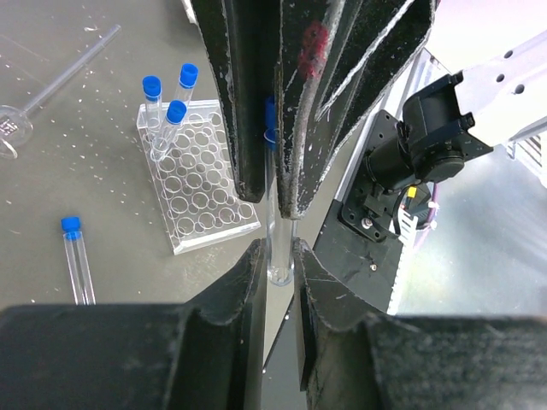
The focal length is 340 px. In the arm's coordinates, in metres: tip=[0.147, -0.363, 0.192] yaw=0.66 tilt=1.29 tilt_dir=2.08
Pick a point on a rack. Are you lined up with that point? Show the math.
Rack: pixel (198, 181)
Spot straight below the gripper: (280, 248)
Offset right in the image ≈ -0.011 m
Offset up in the image ≈ 0.093 m
Image right, in the arm's axes = (cos(yaw), sin(yaw)) = (cos(0.66), sin(0.66)) = (0.790, 0.613)
Image up, in the arm's axes = (-sin(yaw), cos(yaw)) = (-0.613, 0.790)
Move = offset right · image right + offset up · image up = -0.011 · (0.790, 0.613) + 0.093 · (-0.613, 0.790) = (-0.066, 0.067) m
Target = tip + move = (0.147, -0.363) + (-0.066, 0.067) = (0.081, -0.296) m
Distance to move = √((-0.066)² + 0.067²) = 0.094 m
Lined up (within 0.02 m)? 0.094 ≥ 0.02, so no
